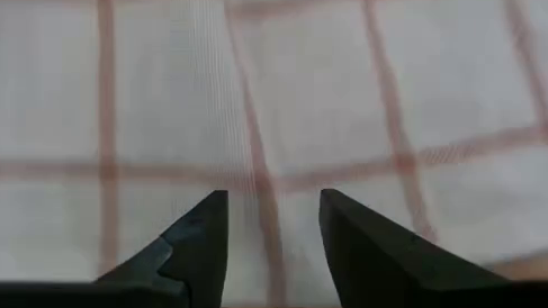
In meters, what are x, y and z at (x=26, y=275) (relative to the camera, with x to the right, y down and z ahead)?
(-0.087, 0.043, 0.121)

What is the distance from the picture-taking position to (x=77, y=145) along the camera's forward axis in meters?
0.128

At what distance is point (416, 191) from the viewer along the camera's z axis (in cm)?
13.9

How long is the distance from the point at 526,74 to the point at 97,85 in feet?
0.539

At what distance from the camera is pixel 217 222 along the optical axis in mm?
83

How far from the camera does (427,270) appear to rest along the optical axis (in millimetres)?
65

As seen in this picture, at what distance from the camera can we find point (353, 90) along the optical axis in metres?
0.141

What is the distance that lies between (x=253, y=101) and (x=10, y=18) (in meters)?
0.100

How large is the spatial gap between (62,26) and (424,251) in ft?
0.468

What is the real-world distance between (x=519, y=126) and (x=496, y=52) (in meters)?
0.030

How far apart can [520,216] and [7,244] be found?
187 millimetres

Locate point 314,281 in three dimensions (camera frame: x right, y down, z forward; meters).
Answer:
(0.014, 0.046, 0.132)

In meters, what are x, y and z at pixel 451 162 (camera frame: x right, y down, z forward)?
(0.066, 0.003, 0.141)

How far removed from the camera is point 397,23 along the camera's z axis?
0.146 m

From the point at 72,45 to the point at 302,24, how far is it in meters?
0.089

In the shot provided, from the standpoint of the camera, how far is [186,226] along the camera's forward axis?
78mm

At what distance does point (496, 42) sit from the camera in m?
0.149

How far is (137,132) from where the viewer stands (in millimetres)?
131
